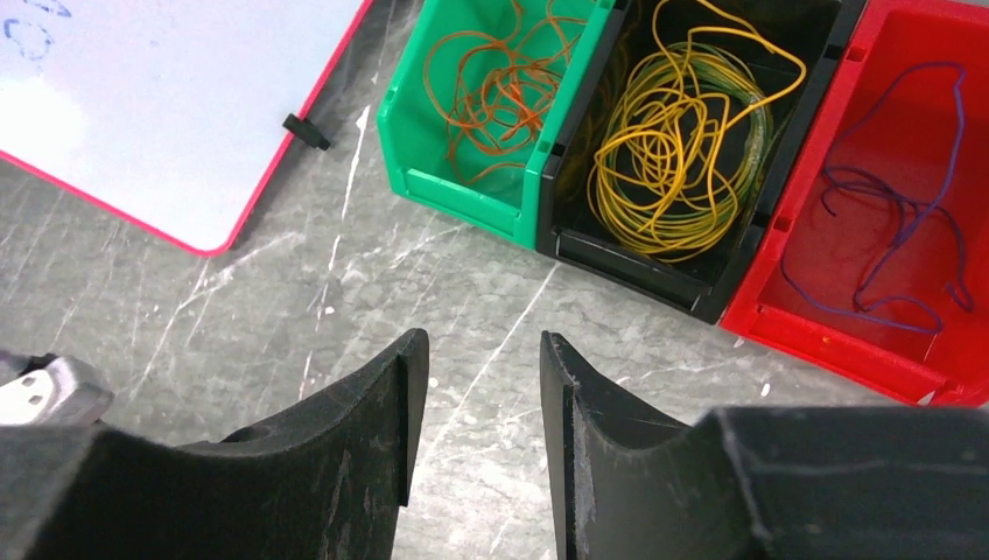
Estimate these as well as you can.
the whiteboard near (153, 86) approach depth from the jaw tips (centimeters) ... 28
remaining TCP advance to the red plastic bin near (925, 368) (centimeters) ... 5
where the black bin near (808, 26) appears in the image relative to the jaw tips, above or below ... above
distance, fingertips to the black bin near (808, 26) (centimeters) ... 26
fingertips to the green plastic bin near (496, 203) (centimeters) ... 20
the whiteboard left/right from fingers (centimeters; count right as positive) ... -27
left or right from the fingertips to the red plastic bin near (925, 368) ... right
